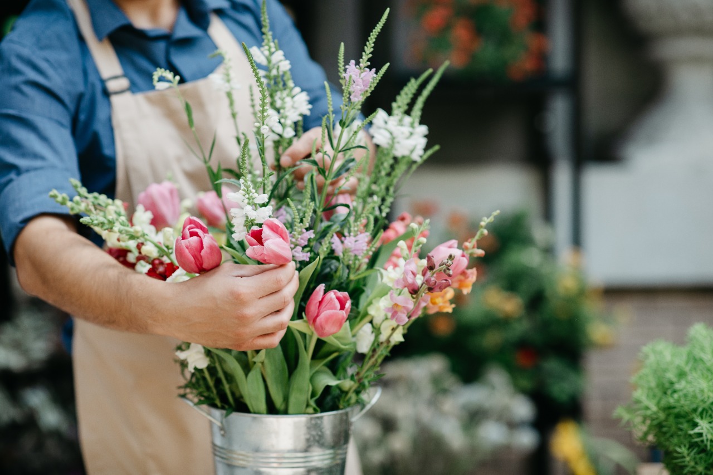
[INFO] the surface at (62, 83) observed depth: 131.3 centimeters
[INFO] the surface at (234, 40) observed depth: 147.6 centimeters
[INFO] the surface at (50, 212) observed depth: 123.8 centimeters
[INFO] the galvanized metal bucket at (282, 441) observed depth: 108.1 centimeters
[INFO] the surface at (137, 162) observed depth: 139.3 centimeters
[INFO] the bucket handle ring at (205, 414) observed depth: 111.8 centimeters
